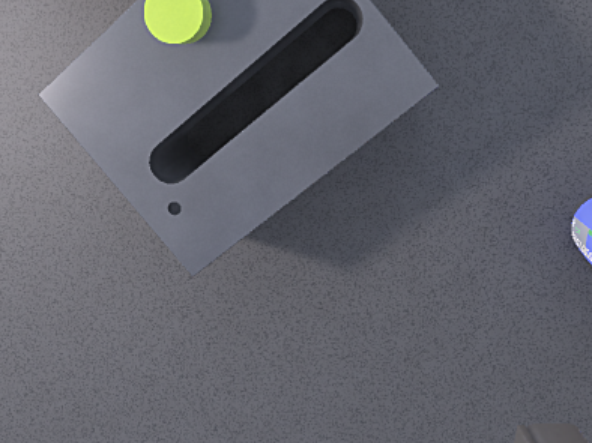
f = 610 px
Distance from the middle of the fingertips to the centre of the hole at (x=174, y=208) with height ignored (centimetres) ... 6.4
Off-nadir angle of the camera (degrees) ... 16
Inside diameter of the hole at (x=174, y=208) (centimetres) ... 0.7
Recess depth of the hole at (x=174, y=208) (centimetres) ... 0.5
